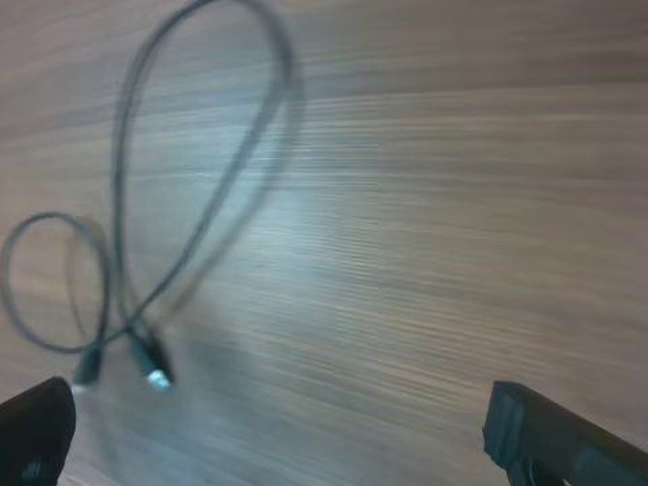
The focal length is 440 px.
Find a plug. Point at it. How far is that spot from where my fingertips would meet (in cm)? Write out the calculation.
Where the fingertips would meet: pixel (286, 402), depth ≈ 9.5 cm
Plug: pixel (149, 351), depth ≈ 30.7 cm
Forward = object depth − fingertip depth = 30.7 − 9.5 = 21.2 cm
Right of the fingertips ≈ -9.7 cm
Down from the fingertips ≈ 4.3 cm
Straight-line distance = √(forward² + right² + down²) = √(21.2² + (-9.7)² + 4.3²) = 23.7 cm
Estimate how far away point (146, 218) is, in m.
0.313
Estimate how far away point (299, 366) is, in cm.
25.1
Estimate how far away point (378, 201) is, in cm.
23.1
